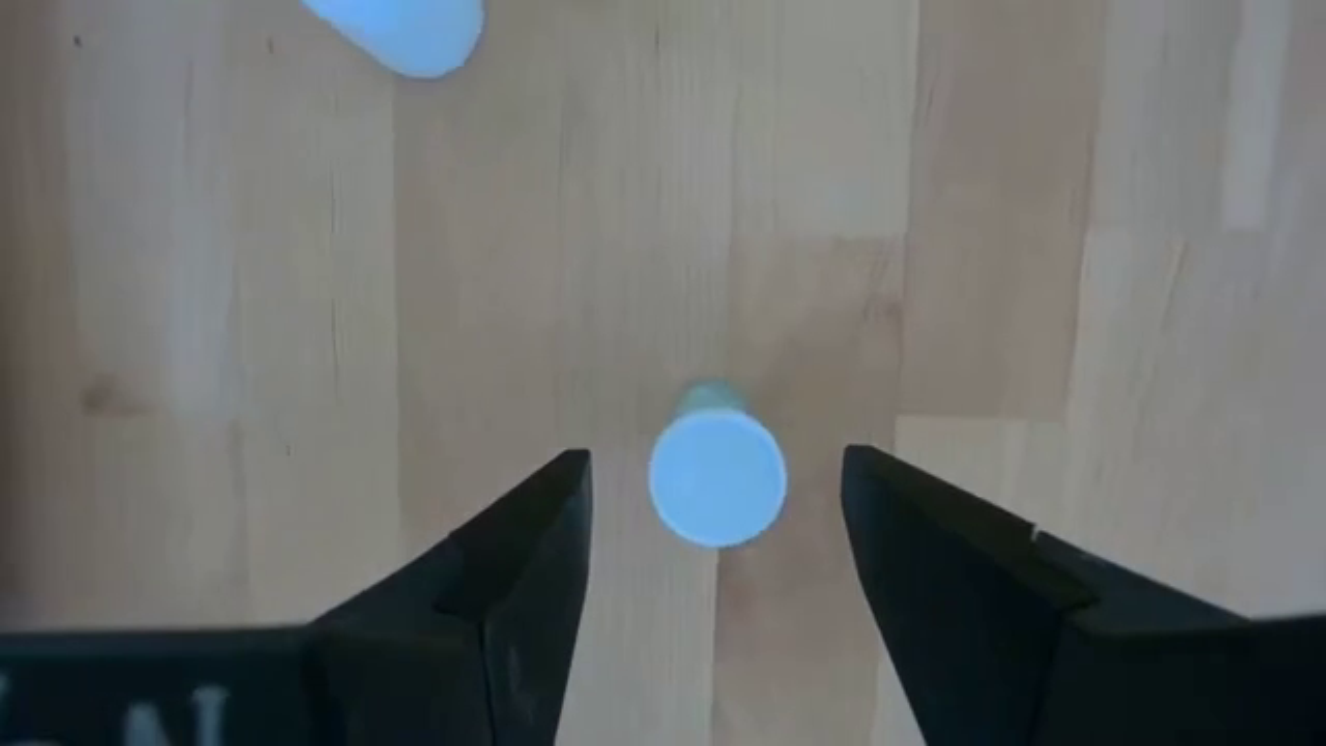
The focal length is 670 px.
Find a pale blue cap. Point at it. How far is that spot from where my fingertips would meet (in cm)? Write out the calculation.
Where the fingertips would meet: pixel (724, 483), depth: about 10.9 cm
Pale blue cap: pixel (715, 463), depth: about 12.5 cm
Ahead = object depth - fingertip depth = 12.5 - 10.9 = 1.6 cm
Right of the fingertips: about 0.0 cm
Down from the fingertips: about -0.1 cm
Total distance = sqrt(ahead^2 + right^2 + down^2) = sqrt(1.6^2 + 0.0^2 + (-0.1)^2) = 1.6 cm
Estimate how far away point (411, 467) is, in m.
0.194
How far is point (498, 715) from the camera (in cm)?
6.3
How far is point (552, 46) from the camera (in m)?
0.179
